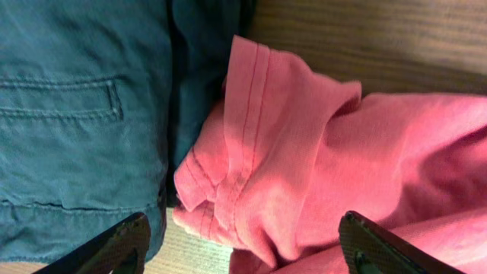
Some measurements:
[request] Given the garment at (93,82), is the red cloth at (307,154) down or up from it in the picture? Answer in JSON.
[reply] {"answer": "down"}
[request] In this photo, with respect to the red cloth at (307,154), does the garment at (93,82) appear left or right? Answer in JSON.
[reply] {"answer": "left"}
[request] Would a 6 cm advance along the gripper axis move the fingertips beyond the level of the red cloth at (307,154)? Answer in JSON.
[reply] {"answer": true}
